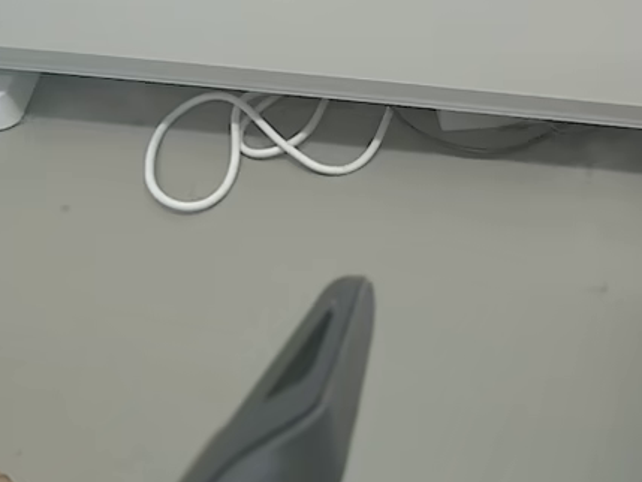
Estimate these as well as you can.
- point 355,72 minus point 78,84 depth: -19.4 cm
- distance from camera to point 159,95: 75.1 cm
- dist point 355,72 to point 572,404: 30.6 cm
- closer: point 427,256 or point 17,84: point 427,256
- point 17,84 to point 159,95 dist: 11.6 cm
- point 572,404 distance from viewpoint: 44.0 cm
